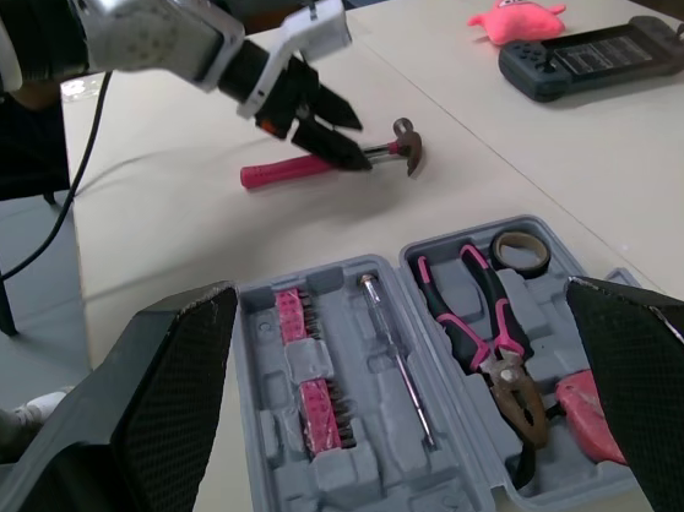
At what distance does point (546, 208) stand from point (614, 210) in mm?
56

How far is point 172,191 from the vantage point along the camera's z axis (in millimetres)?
476

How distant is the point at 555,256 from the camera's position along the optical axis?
35.0 centimetres

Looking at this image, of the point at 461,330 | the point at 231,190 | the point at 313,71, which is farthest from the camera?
the point at 231,190

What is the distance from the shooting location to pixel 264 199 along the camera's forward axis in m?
0.45

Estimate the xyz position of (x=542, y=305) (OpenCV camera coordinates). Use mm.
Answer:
(139, 34, 327)

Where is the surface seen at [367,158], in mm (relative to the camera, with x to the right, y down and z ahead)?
(22, -88, 434)

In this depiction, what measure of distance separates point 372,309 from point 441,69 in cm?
38.0

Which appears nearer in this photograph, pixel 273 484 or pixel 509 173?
pixel 273 484

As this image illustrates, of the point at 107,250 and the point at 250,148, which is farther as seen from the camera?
the point at 250,148

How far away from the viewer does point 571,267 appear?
0.34 meters

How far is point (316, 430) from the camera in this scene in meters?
0.28

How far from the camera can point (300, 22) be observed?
0.37 metres

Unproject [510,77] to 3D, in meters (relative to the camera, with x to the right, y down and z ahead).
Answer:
(0.192, -0.204, 0.540)

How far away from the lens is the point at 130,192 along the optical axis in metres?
0.48

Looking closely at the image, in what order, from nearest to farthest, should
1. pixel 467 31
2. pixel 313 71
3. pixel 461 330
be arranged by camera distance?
pixel 461 330 < pixel 313 71 < pixel 467 31

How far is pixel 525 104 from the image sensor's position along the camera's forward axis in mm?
518

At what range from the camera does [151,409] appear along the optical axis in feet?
0.21

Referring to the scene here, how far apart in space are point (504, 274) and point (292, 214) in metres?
0.19

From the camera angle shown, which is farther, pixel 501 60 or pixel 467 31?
pixel 467 31

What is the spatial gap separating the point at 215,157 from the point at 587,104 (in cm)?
40.3

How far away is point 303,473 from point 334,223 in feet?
0.70

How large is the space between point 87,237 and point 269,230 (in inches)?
6.80
